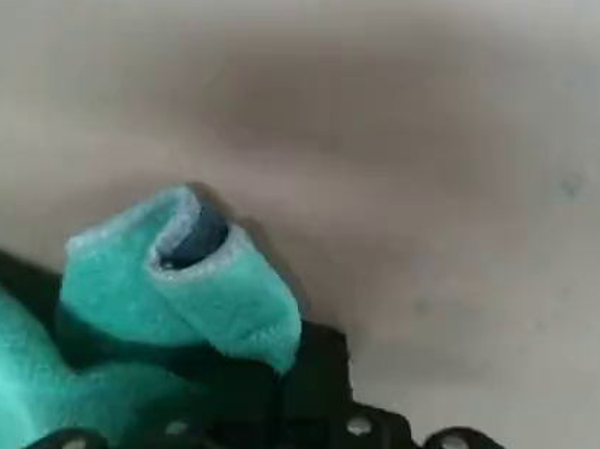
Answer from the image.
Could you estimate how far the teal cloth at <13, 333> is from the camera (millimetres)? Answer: About 144 mm.
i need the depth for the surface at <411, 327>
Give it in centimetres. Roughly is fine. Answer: About 16 cm.
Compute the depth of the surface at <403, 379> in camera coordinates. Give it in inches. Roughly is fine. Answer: About 7 in.
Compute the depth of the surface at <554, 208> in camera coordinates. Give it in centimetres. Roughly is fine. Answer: About 14 cm.
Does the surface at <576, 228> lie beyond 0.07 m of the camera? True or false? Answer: True.
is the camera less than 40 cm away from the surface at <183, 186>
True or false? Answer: True.
